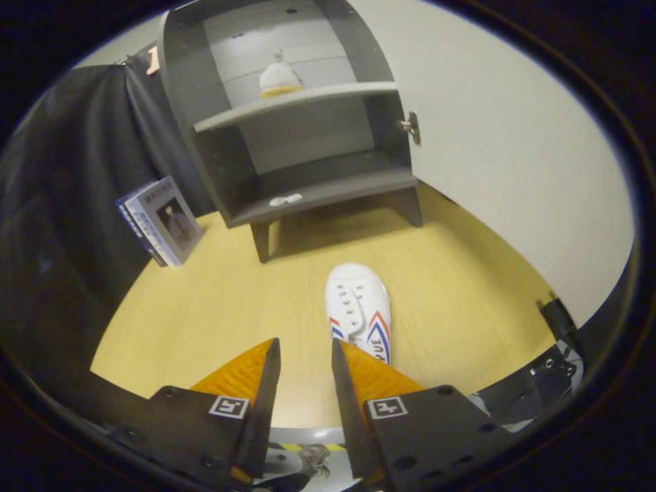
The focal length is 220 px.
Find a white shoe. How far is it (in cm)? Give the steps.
Position in the image: (357, 309)
Opposite edges: (326, 313), (390, 313)
Span in the image = 390 - 326 = 64 px
Physical span ~ 7.6 cm
Distance from the camera = focal length * physical span / span in the image = 220 * 7.6 / 64 = 26.1 cm
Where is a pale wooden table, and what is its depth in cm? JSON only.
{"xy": [198, 321], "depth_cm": 37.3}
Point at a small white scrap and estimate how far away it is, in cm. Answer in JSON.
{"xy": [285, 200], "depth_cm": 39.0}
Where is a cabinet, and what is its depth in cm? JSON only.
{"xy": [294, 123], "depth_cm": 50.3}
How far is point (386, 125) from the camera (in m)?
0.402
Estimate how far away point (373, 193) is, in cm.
35.8
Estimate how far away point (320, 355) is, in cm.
27.2
